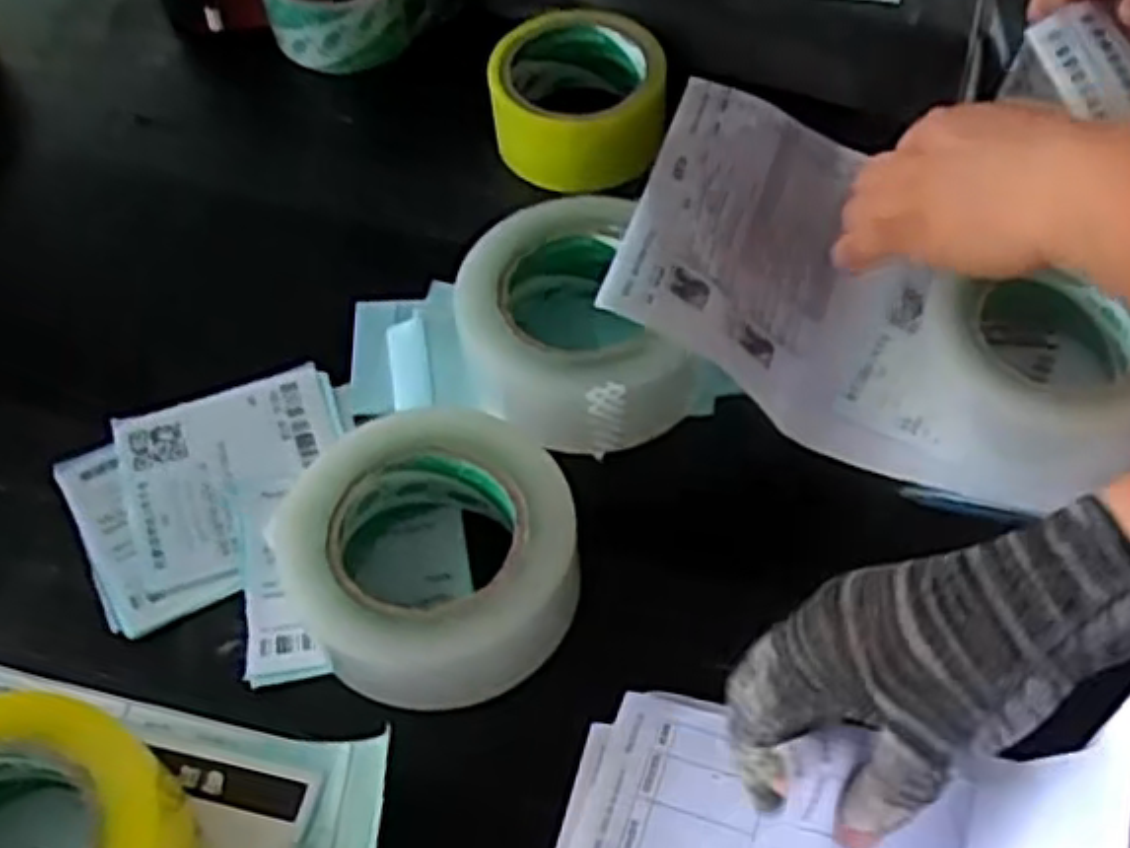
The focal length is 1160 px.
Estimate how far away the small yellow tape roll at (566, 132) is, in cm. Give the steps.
Edge pixels: (576, 9), (576, 195)
Real span ≈ 10.7 cm
Apparent span = 195 − 9 = 186 px
Distance = focal length × real span / apparent span = 1160 × 10.7 / 186 = 66.7 cm
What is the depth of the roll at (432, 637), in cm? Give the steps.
Edge pixels: (270, 548), (579, 550)
Real span ≈ 13.3 cm
Apparent span = √((579 − 270)² + (550 − 548)²) = 309 px
Distance = focal length × real span / apparent span = 1160 × 13.3 / 309 = 49.9 cm
